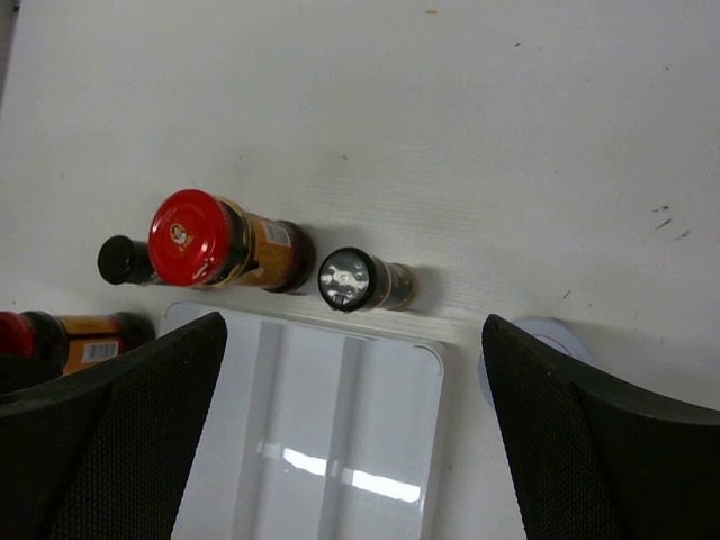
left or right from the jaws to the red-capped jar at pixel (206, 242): Left
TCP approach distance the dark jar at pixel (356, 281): 0.089 metres
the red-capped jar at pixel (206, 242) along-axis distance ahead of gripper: 0.112 metres
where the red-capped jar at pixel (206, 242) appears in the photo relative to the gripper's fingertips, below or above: Above
